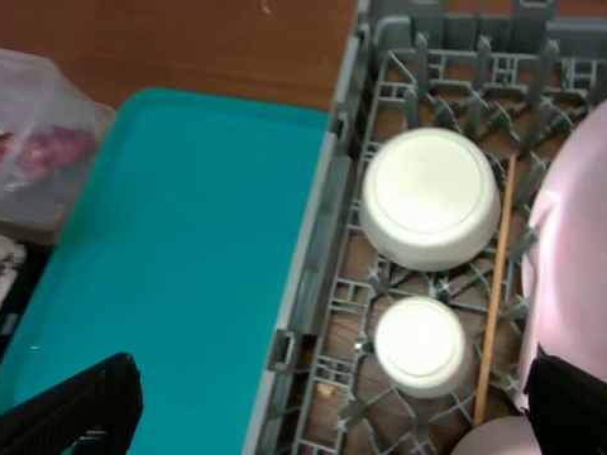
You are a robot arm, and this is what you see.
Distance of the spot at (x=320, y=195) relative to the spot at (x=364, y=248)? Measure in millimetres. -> Around 100 mm
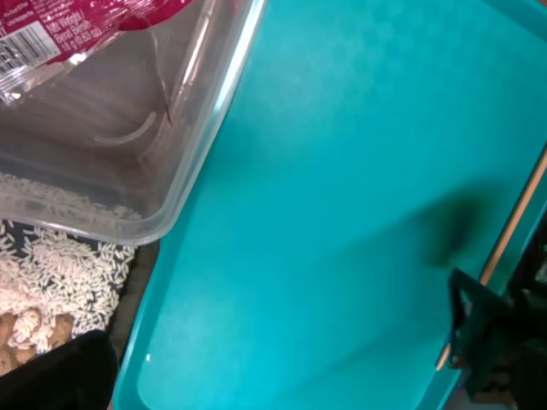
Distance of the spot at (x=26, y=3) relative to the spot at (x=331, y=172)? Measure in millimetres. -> Around 202 mm
